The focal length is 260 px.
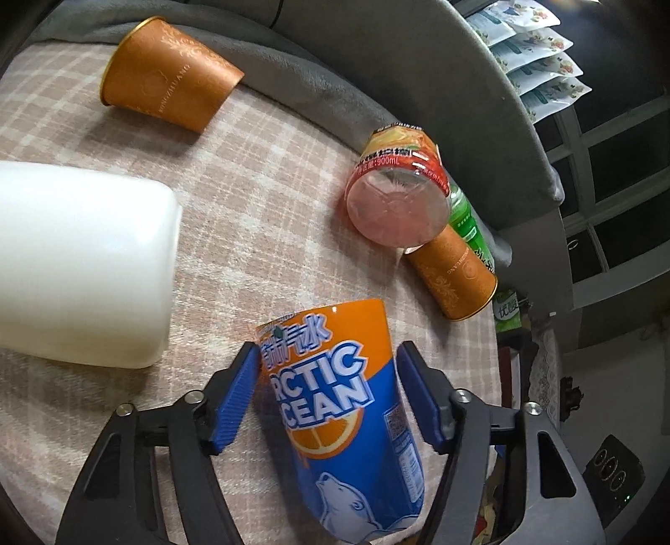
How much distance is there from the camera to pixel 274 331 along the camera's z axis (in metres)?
0.102

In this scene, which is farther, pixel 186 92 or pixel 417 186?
pixel 417 186

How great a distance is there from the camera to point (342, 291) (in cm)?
18.8

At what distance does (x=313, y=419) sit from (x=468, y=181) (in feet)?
1.227

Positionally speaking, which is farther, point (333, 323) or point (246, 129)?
point (246, 129)

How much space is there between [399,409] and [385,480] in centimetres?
3.4

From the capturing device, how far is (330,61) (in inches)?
7.80

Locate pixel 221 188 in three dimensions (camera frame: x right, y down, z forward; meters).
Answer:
(-0.070, -0.059, 0.151)

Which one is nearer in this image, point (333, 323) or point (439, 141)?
point (333, 323)

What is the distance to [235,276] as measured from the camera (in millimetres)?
141

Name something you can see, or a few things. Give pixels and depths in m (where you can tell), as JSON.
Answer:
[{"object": "pink-filled bottle", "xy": [398, 197], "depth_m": 0.174}, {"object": "white container", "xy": [80, 260]}]

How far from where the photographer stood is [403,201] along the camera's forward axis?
0.575ft

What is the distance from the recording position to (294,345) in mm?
97

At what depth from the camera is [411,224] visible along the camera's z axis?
19.0 centimetres

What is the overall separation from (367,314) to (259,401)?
0.078m

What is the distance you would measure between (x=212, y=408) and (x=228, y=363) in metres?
0.053

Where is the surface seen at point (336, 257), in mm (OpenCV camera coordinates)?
(5, -16, 195)

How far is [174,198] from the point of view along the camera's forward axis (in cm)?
7.6
